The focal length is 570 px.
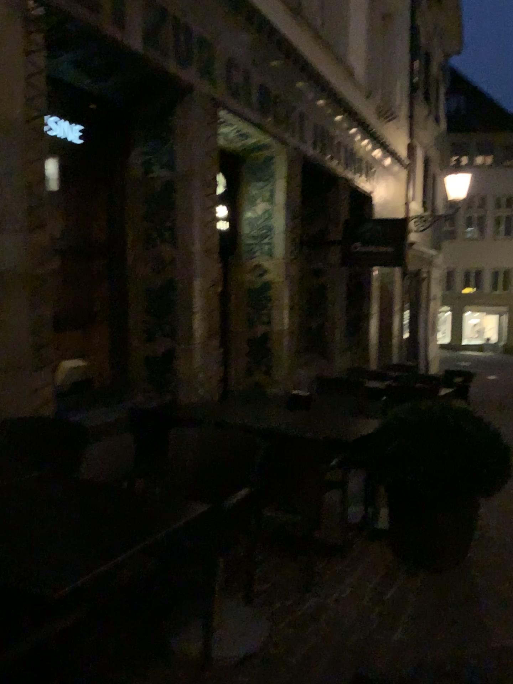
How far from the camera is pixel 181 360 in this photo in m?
4.25

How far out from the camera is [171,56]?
13.0ft

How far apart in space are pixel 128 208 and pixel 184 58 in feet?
3.80

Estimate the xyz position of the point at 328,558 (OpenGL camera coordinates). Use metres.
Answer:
(0.41, -1.25, -3.19)

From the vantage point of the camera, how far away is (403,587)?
2.91 m

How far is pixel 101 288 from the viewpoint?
14.8 feet

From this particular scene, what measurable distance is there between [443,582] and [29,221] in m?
2.83

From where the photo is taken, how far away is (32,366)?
2.96m

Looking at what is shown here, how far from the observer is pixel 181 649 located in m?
2.18

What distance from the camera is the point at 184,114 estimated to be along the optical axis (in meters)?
4.15

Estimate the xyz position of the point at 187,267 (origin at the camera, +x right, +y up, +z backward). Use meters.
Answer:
(-0.50, 0.50, -4.20)

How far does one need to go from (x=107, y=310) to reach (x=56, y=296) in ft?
1.31

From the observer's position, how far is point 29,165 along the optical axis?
282cm

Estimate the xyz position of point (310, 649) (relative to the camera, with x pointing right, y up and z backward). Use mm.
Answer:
(223, -1290, -2336)

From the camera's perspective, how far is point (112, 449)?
388cm
